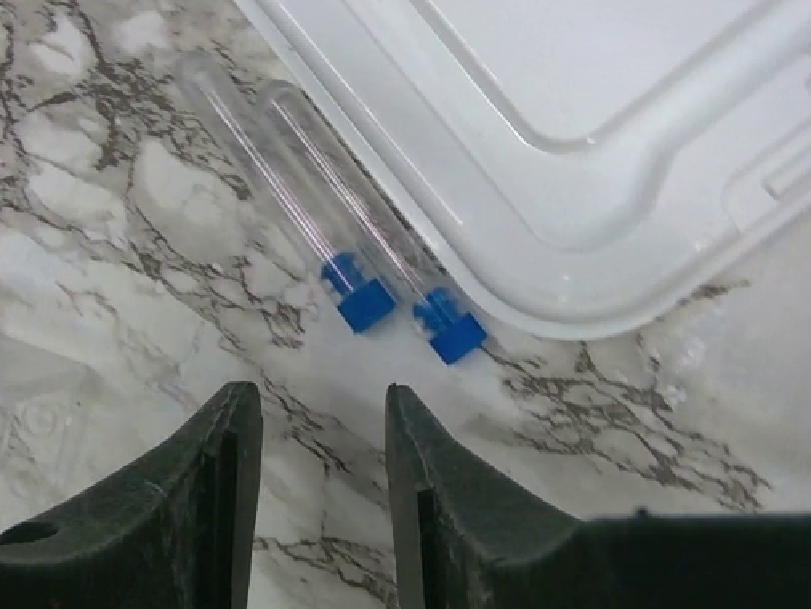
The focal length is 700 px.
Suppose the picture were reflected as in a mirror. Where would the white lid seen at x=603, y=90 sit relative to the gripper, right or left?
left
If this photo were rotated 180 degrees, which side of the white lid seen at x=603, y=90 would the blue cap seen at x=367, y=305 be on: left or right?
right
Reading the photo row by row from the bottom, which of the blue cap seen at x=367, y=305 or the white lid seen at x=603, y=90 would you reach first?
the blue cap
